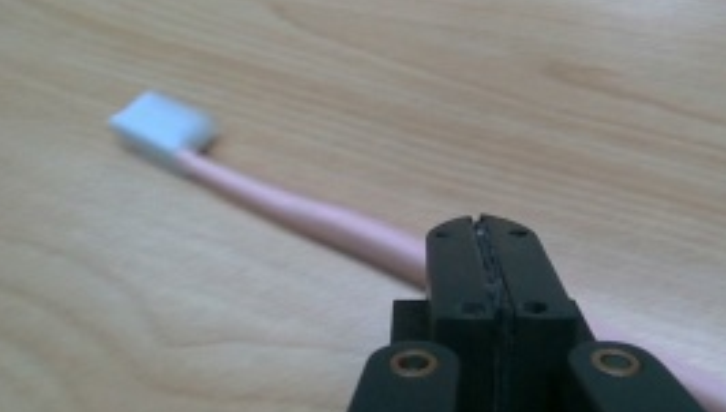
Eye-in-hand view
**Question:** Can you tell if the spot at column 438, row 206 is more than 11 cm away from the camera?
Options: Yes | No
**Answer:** Yes

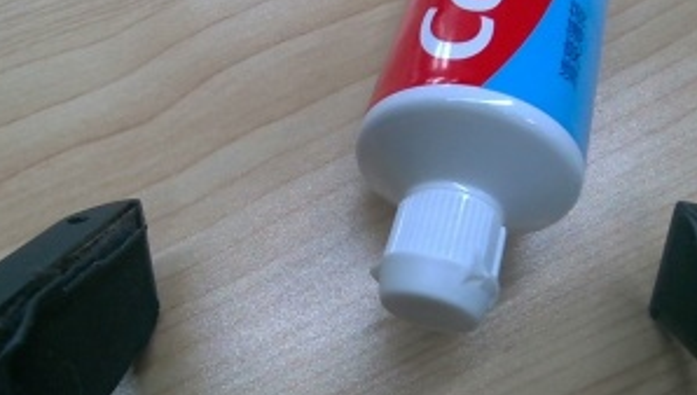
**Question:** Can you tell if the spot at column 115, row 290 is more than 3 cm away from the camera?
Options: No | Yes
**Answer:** Yes

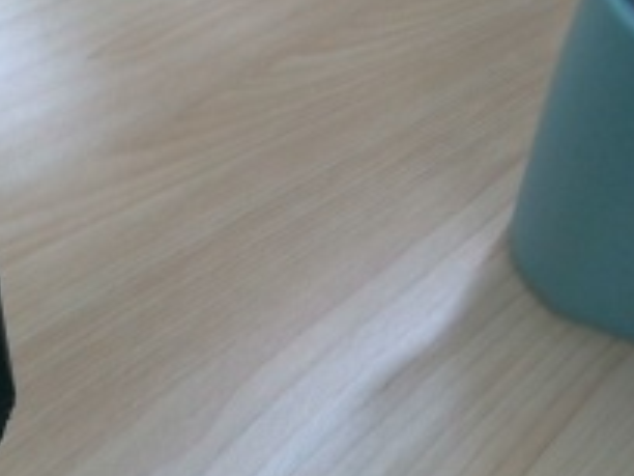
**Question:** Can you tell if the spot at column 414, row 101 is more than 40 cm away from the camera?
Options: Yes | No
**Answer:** No

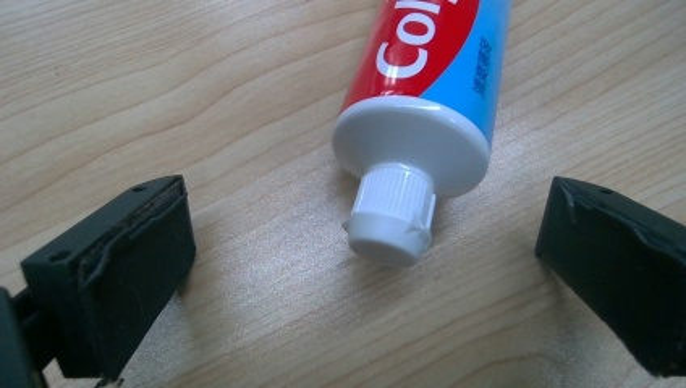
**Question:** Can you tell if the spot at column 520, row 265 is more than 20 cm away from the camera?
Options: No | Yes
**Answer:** No

